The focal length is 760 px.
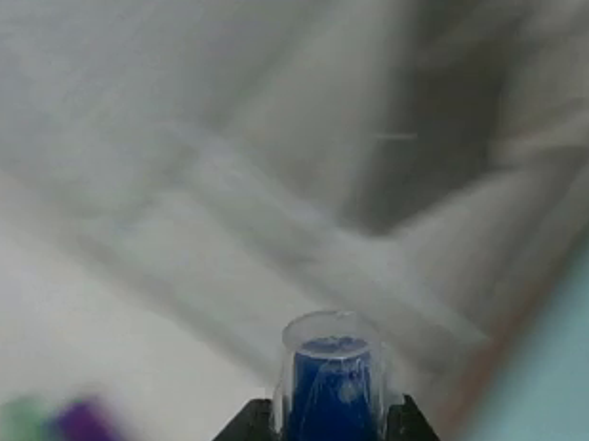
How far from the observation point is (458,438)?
1.068 feet

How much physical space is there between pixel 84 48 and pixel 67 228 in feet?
0.352

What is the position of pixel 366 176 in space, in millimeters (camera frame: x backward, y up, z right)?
(-432, 24, 42)

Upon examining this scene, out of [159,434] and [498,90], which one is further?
[498,90]

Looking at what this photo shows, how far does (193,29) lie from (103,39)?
51 millimetres

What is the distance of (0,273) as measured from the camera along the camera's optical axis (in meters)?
0.413

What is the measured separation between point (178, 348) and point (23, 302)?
8.5 cm

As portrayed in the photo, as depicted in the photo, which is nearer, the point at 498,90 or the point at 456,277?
the point at 456,277

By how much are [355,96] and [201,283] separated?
141mm

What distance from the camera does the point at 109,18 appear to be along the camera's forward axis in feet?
1.519

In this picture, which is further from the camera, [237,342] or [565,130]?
[565,130]

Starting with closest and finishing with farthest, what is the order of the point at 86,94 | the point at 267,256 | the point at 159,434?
the point at 159,434 < the point at 267,256 < the point at 86,94

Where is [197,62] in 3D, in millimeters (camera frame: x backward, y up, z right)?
(-455, 90, -55)

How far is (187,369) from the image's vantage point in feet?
1.302

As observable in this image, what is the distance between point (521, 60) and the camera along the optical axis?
1.498ft

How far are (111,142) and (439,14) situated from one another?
208 mm

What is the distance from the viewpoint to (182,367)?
1.303 feet

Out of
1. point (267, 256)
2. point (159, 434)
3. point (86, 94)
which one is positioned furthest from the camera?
point (86, 94)

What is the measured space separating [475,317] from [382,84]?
0.147 m

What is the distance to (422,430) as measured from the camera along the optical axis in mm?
116

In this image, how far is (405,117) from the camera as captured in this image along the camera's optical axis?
44.4cm

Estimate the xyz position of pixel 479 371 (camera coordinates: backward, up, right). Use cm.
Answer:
(-39.5, -8.1, 10.0)

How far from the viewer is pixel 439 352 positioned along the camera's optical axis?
39.9cm
